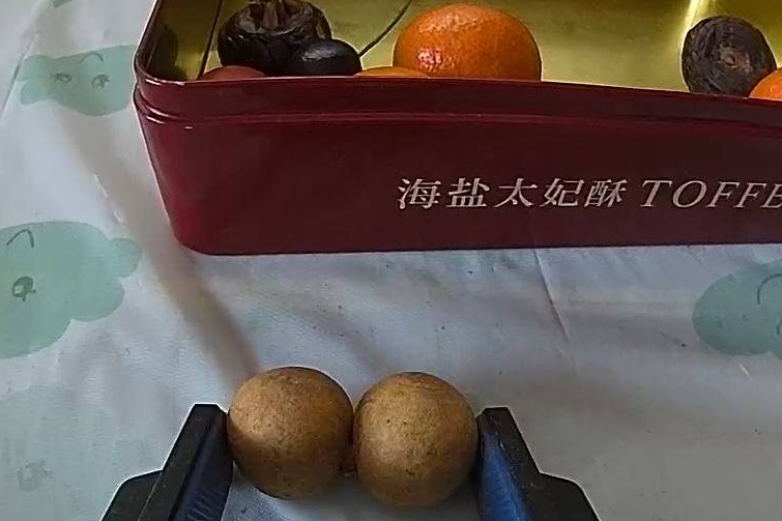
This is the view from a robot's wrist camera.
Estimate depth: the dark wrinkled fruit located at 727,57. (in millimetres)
approximately 188 mm
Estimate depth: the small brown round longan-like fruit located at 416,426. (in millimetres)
approximately 105 mm
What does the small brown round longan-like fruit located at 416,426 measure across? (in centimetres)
approximately 2.2 cm
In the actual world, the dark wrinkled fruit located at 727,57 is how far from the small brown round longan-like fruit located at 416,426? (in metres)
approximately 0.177 m
